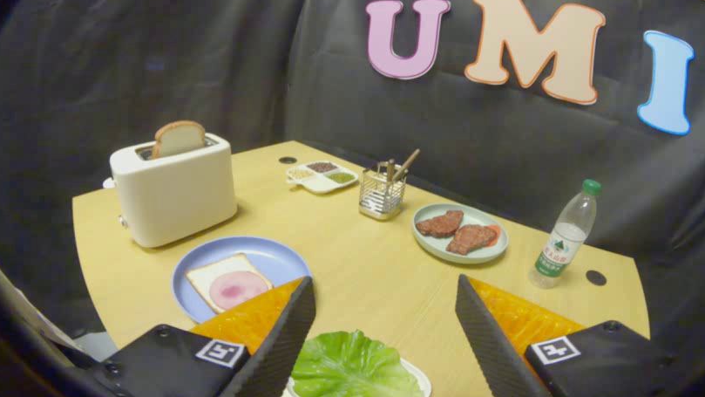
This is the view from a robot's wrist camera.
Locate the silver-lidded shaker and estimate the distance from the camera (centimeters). I can't tell, because I don't see any silver-lidded shaker.
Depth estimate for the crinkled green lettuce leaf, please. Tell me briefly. I'd estimate 26.5 cm.
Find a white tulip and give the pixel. I'd need a view that shows the white tulip, and this one doesn't.
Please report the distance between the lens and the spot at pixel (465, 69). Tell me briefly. Looks like 64.4 cm.
